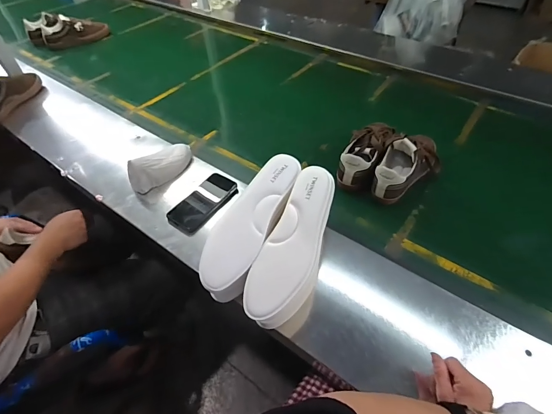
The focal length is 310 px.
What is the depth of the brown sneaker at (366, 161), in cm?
78.0
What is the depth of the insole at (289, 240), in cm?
51.2
